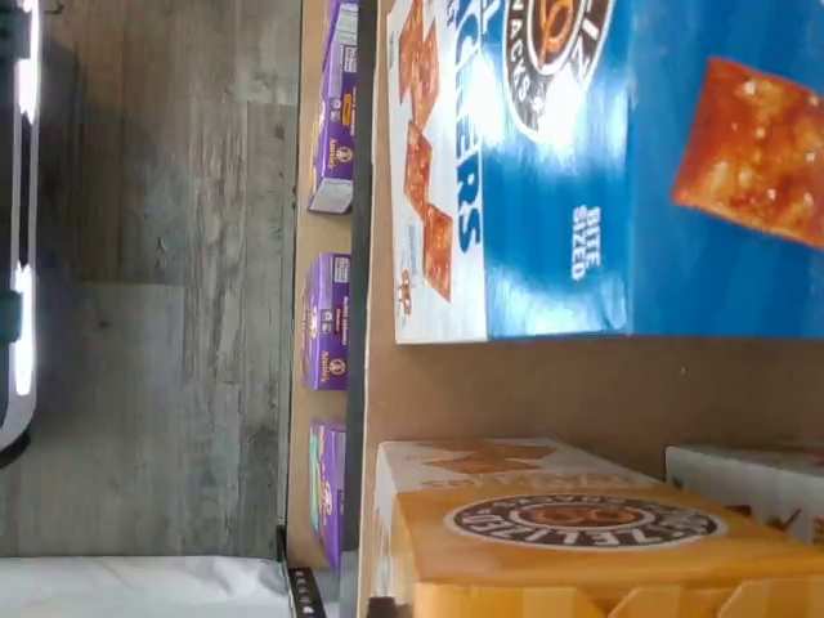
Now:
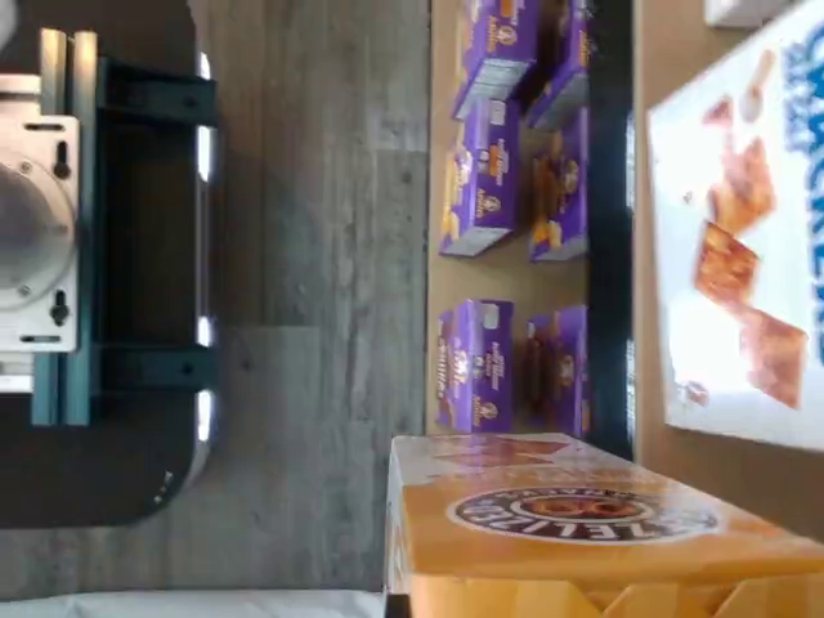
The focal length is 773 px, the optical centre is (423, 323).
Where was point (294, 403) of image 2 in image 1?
[154, 365]
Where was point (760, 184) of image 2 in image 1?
[433, 70]
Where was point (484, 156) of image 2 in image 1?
[336, 104]
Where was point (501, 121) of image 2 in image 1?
[354, 69]
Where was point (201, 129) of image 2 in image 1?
[18, 61]
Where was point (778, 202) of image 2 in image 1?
[441, 85]
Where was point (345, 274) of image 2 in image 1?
[212, 231]
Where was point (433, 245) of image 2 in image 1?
[301, 201]
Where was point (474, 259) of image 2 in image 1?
[342, 216]
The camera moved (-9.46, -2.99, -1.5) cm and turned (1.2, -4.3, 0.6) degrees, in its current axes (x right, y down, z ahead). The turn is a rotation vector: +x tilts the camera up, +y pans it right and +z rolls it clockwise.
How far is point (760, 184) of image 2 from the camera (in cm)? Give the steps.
In image 1: (433, 70)
Lens distortion: small
With the camera's turn undone = (433, 70) rotated by (-1.2, 4.3, -0.6) degrees = (488, 87)
Disparity in x = 488 - 760 = -272 px
Pixels from centre = 488 - 423 = 65 px
Depth = (focal length * move right - pixels from centre * move ahead) / disparity = (773 * (-9.46) - 65 * (-1.5)) / (-272) = (-7312.58 - (-97.5)) / (-272) = -7215.08 / (-272) = 26.5 cm
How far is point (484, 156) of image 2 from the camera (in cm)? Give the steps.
In image 1: (336, 104)
Lens distortion: small
With the camera's turn undone = (336, 104) rotated by (-1.2, 4.3, -0.6) degrees = (393, 123)
Disparity in x = 393 - 484 = -91 px
Pixels from centre = 393 - 423 = -30 px
Depth = (focal length * move right - pixels from centre * move ahead) / disparity = (773 * (-9.46) - (-30) * (-1.5)) / (-91) = (-7312.58 - 45) / (-91) = -7357.58 / (-91) = 80.9 cm
